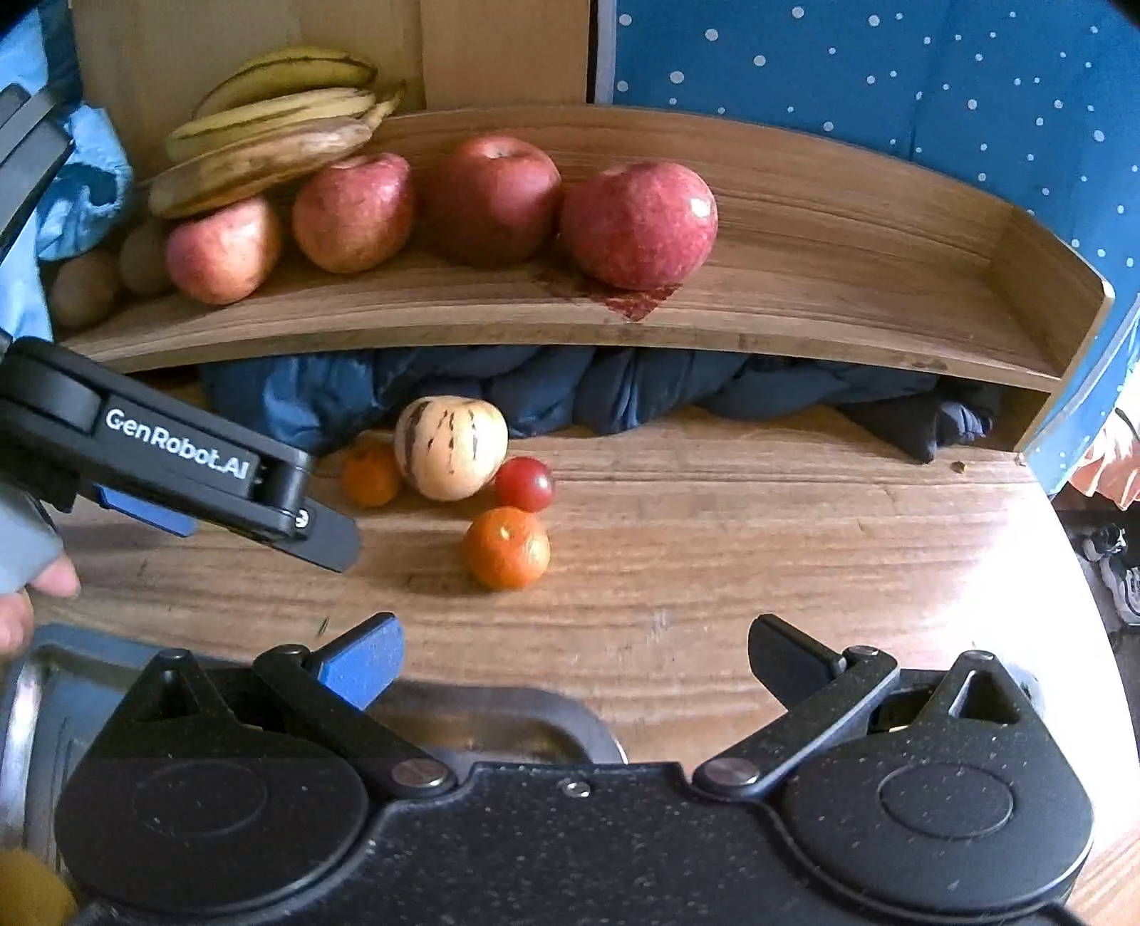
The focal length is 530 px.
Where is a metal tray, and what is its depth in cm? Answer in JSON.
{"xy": [497, 725], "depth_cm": 16.5}
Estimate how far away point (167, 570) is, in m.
0.202
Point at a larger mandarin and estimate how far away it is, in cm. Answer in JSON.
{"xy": [506, 546], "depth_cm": 19.5}
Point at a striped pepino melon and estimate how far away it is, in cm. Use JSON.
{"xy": [452, 447], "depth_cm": 20.3}
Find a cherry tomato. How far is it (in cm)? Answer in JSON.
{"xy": [523, 484], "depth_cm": 21.9}
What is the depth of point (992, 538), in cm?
22.7
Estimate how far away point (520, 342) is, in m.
0.220
